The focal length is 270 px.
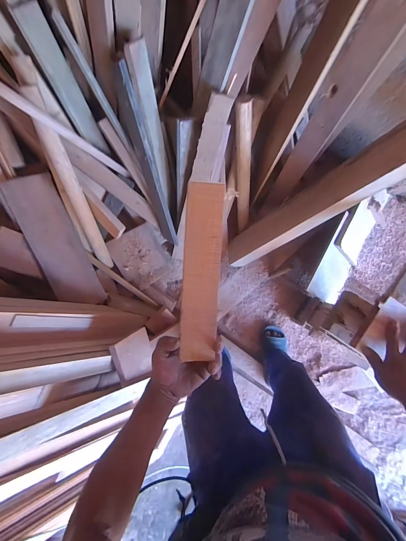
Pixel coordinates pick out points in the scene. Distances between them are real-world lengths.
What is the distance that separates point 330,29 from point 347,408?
1.418m

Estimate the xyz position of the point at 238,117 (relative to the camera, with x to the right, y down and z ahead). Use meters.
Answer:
(0.101, -0.439, 0.773)

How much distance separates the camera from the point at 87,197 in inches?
34.36

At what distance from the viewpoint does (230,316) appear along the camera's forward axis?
1.286m

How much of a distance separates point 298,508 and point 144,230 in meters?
0.898

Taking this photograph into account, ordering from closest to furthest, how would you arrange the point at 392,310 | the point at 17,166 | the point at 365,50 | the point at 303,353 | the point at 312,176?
1. the point at 365,50
2. the point at 392,310
3. the point at 17,166
4. the point at 312,176
5. the point at 303,353

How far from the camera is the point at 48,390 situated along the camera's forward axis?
0.888 m

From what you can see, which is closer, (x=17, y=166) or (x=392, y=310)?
(x=392, y=310)

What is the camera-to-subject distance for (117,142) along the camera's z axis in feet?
2.940

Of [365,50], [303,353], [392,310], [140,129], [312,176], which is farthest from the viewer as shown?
[303,353]

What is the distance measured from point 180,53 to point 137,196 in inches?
17.87

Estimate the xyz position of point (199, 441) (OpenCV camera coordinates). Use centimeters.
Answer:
(-0.7, 36.5, 57.6)

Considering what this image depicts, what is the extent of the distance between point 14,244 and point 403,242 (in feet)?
5.017

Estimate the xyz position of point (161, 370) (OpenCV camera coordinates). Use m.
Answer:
(-0.068, 0.163, 0.439)

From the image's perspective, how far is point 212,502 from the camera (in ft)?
1.570

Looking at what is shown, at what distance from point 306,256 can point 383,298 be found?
24.74 inches

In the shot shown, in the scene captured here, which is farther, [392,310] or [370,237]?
[370,237]

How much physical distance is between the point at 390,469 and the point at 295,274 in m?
1.070

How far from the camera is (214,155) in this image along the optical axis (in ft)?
2.669

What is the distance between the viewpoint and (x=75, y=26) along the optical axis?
66.4 cm

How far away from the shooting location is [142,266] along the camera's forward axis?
42.38 inches

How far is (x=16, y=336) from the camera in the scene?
27.14 inches

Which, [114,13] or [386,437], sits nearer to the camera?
[114,13]
